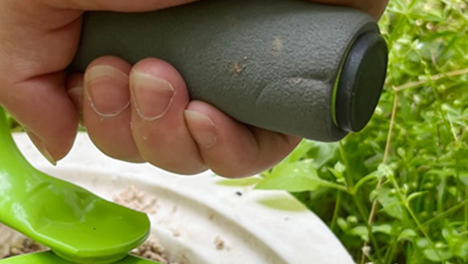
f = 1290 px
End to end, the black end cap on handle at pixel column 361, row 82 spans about 29 mm.
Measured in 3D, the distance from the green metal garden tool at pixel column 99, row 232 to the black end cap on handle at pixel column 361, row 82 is 107 mm.
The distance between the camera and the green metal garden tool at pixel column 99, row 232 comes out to 415 mm.
